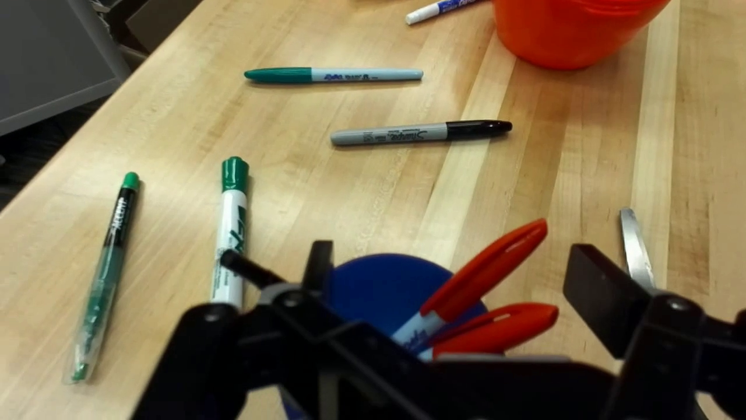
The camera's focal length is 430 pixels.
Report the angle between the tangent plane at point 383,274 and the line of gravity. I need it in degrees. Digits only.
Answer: 88
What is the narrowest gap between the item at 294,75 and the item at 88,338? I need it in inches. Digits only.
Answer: 4.4
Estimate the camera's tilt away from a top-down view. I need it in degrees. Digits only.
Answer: 29
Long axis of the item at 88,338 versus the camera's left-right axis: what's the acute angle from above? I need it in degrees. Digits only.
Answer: 89
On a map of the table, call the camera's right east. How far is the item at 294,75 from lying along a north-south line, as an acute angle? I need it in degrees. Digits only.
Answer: 82
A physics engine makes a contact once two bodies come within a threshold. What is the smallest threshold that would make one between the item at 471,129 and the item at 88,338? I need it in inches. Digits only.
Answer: 5.2
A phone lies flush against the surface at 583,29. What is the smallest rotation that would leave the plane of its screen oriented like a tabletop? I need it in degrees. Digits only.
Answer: 74
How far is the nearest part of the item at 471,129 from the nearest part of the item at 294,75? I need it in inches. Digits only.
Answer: 2.1
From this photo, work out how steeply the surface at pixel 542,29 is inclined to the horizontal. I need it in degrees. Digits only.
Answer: 76
